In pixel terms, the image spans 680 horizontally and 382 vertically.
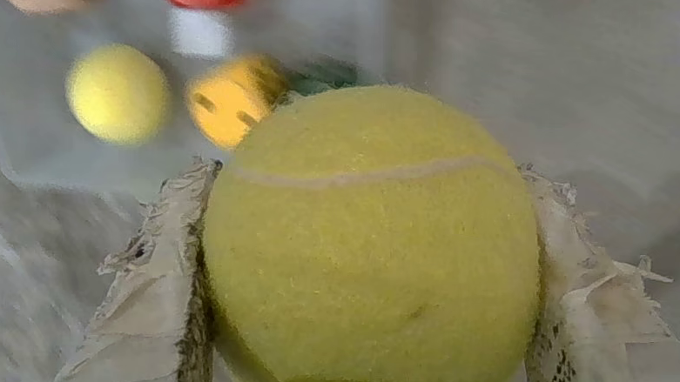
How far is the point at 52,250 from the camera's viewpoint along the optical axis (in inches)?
20.84

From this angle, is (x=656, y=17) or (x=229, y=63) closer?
(x=656, y=17)

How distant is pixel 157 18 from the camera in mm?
416

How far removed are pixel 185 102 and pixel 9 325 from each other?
0.36 meters

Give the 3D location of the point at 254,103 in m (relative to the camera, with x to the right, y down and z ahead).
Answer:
(-0.058, -0.058, 0.372)

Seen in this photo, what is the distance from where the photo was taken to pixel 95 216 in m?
0.50

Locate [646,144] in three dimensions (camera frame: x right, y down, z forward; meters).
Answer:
(0.195, -0.030, 0.367)

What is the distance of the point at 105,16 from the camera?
0.43 meters

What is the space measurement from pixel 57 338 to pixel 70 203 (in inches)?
6.67

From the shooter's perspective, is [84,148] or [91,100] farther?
[84,148]

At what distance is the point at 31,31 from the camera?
435mm

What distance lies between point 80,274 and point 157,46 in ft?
0.81

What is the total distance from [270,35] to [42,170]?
206 mm

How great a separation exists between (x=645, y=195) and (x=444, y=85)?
0.496 feet

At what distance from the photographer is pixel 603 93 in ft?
1.19

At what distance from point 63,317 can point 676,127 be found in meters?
0.56

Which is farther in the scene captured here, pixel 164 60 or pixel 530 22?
pixel 164 60

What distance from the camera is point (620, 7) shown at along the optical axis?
345 mm

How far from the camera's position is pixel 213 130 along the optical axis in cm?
39.1

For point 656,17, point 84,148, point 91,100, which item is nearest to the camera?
point 656,17

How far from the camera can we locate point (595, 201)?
15.20 inches

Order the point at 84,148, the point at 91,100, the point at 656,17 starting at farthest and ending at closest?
the point at 84,148 → the point at 91,100 → the point at 656,17

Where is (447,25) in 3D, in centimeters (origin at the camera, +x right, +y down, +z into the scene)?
(6.9, -10.7, 37.2)
